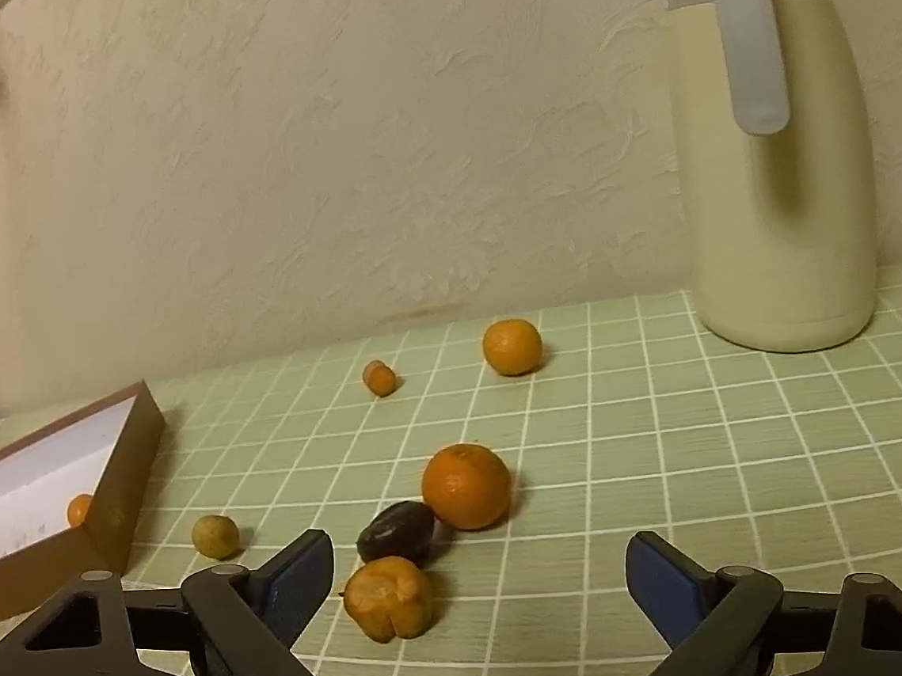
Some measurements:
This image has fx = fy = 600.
1. Does hugging the left side of the frame give more or less clearance from the cream thermos jug than hugging the right side?
more
2. Suppose a hand passes sideways just in front of the lens, blocking the small orange fruit at pixel (465, 478) later than the cream thermos jug. From which side, left or right, did it enter?
right
